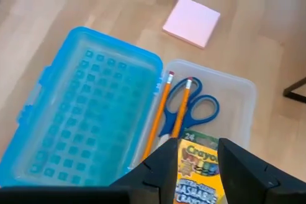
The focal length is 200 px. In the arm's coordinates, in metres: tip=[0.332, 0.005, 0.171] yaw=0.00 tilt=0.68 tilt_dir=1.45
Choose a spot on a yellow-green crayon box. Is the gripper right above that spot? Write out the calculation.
Yellow-green crayon box: at (196, 181)
Spot straight below the gripper: (176, 169)
Offset right in the picture: about 0.023 m
Offset up in the picture: about -0.016 m
Picture right, in the arm's axes = (cos(yaw), sin(yaw)) = (cos(0.00), sin(0.00)) = (1.000, 0.000)
Picture up, in the arm's axes = (-sin(yaw), cos(yaw)) = (0.000, 1.000)
Move = offset right * picture right + offset up * picture up = 0.023 * (1.000, 0.000) + (-0.016) * (0.000, 1.000) = (0.023, -0.016) m
Goal = tip + move = (0.332, 0.005) + (0.023, -0.016) = (0.355, -0.011) m
Length of the move = sqrt(0.023^2 + (-0.016)^2) = 0.028 m
Lined up (within 0.02 m)? 0.028 >= 0.02, so no
